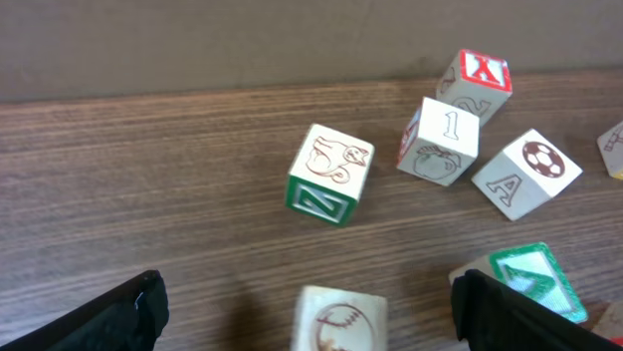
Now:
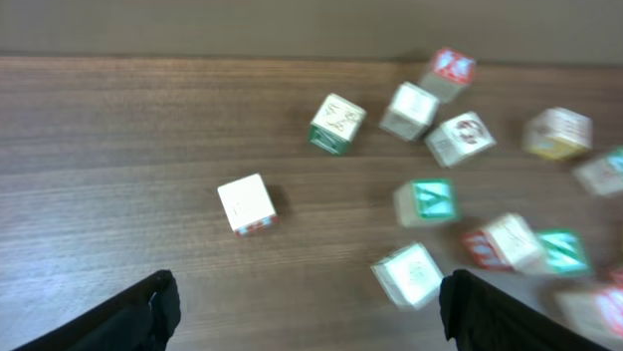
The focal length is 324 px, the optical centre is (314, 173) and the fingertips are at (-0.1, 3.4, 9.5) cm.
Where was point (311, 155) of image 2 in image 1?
[293, 231]
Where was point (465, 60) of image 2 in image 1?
[494, 62]
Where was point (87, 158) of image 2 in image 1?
out of view
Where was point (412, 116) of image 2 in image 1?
[449, 146]
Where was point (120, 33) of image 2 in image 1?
out of view
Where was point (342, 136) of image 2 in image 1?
[343, 191]
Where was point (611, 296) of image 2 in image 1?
out of view
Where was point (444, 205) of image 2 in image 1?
[558, 296]
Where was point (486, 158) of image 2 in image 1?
[565, 195]
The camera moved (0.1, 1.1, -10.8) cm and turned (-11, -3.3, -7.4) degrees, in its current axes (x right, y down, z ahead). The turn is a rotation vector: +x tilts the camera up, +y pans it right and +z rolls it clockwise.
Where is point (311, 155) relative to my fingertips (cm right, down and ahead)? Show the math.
Match in image 1: (293, 231)
Lens distortion: small
Without the rotation = (293, 231) rotated by (11, 3.3, 7.4) degrees = (309, 166)
Parallax in y = 166 - 155 = 11 px
Pixels from centre = 166 - 173 = -7 px
Depth = (focal length × move down - pixels from centre × move ahead) / parallax = (324 × 1.1 - (-7) × (-10.8)) / 11 = (356.4 - 75.6) / 11 = 280.8 / 11 = 25.5 cm
Right of the camera = (x - centre x) × depth / focal length = (311 - 314) × 25.5 / 324 = -0.2 cm
Down from the camera = (y - centre y) × depth / focal length = (155 - 173) × 25.5 / 324 = -1.4 cm
Offset = (right, down, depth) - fingertips = (-0.2, -1.4, 25.5) - (-0.1, 3.4, 9.5) = (-0.1, -4.8, 16.0) cm
If I closed now, would that point be between the fingertips? no
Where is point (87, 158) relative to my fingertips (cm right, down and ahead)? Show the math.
Match in image 1: out of view, so can't triangulate
Depth ≈ 23.4 cm
Right of the camera ≈ -16.6 cm
Down from the camera ≈ -1.1 cm
Offset = (right, down, depth) - fingertips = (-16.6, -1.1, 23.4) - (-0.1, 3.4, 9.5) = (-16.5, -4.5, 13.9) cm
If I closed now, would that point be between the fingertips? no
